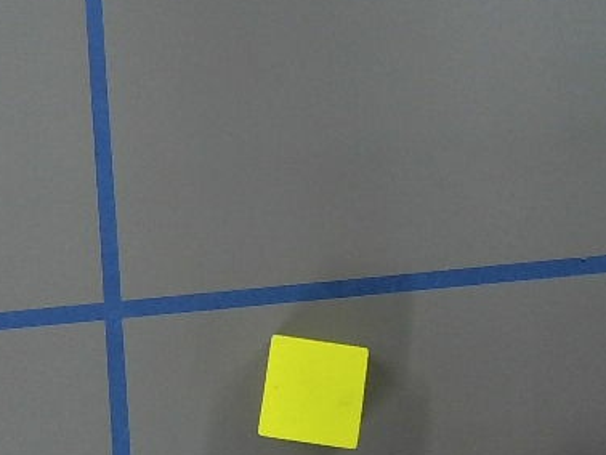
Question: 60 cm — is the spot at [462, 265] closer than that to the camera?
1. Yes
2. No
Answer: 1

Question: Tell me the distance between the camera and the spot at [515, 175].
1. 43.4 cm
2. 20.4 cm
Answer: 1

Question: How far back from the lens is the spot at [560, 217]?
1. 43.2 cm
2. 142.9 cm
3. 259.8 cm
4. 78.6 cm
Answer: 1

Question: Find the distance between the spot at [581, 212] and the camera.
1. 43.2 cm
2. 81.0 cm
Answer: 1

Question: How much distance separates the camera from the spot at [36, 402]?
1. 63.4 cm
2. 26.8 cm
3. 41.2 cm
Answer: 3

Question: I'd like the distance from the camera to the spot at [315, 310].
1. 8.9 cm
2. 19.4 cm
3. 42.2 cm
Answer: 3

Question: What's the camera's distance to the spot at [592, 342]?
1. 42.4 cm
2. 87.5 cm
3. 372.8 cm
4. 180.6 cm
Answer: 1

